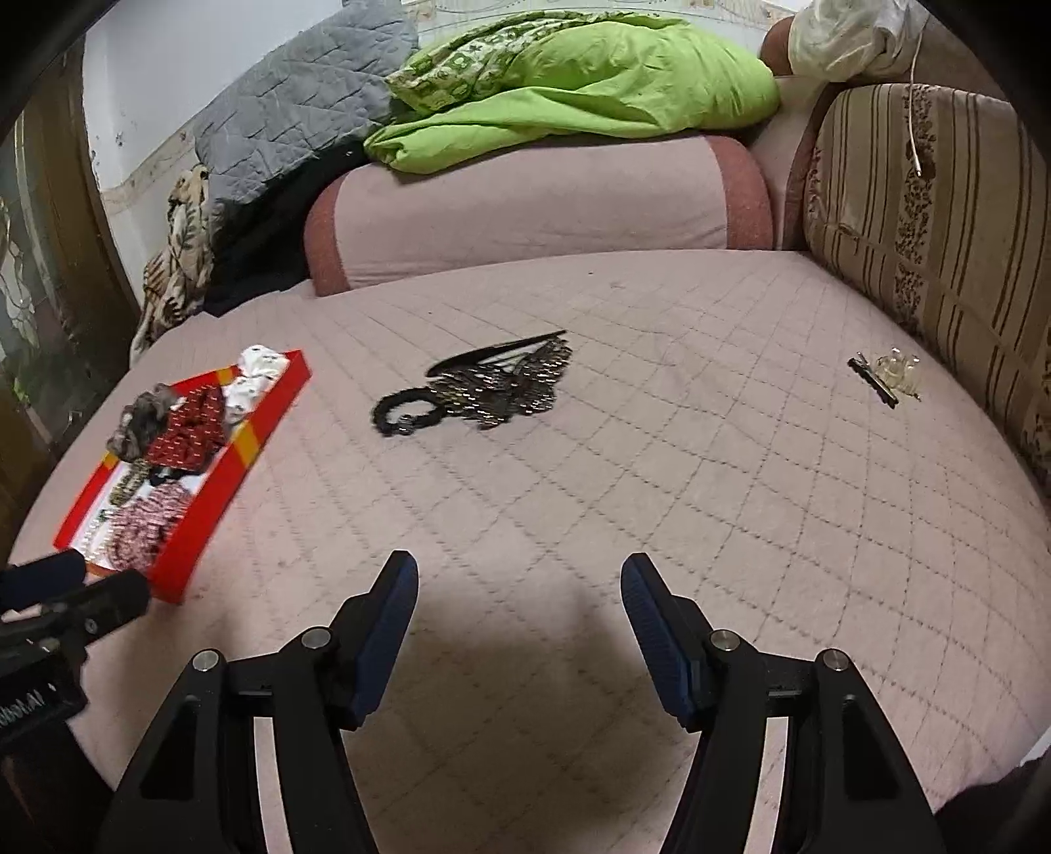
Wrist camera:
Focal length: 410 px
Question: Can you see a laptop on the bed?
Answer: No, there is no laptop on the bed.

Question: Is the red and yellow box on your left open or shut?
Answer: The red and yellow box is open, with its contents showing.

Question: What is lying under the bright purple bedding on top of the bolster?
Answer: The bright bedding on top of the bolster is lime green, not purple, and the pink bolster is under it.

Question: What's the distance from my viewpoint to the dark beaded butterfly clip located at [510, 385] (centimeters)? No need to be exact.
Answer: The camera is 25 cm from the dark beaded butterfly clip located at [510, 385].

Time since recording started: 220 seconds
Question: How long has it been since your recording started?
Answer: 220 seconds

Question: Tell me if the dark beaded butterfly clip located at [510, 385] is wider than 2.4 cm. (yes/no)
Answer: Yes.

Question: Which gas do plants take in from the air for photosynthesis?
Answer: Plants take in carbon dioxide for photosynthesis.

